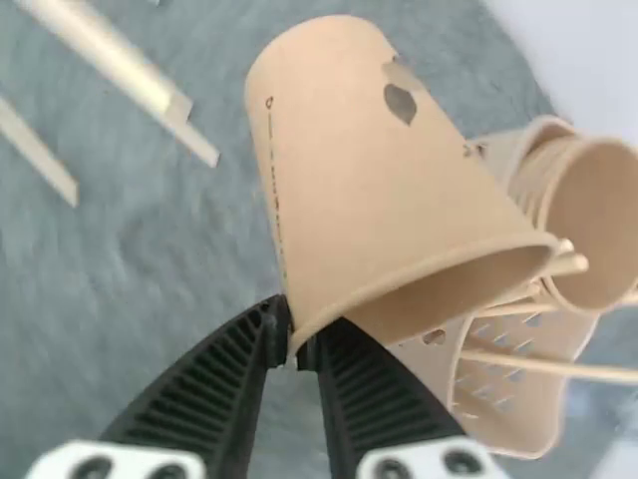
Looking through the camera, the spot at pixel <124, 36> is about 27 centimeters away.
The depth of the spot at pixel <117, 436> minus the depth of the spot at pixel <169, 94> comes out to -20 centimeters.
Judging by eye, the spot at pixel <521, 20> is 37 centimeters from the camera.
